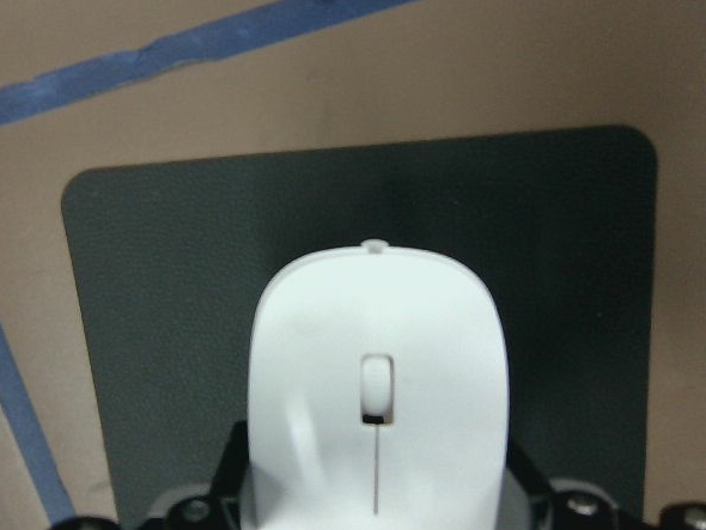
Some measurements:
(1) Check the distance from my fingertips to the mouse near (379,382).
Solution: Something like 4.7 centimetres.
